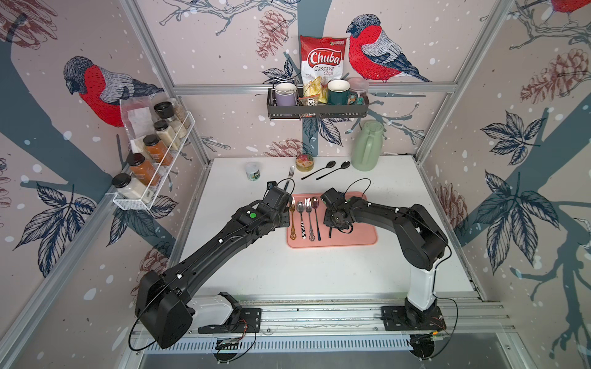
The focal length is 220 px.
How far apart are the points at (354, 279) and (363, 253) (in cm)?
11.0
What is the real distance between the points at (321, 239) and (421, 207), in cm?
47.3
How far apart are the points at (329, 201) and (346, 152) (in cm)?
54.5
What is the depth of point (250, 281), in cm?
83.7
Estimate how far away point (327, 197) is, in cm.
80.2
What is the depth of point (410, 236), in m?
0.51
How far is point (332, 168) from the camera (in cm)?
118.9
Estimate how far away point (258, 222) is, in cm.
53.0
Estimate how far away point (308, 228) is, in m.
0.97
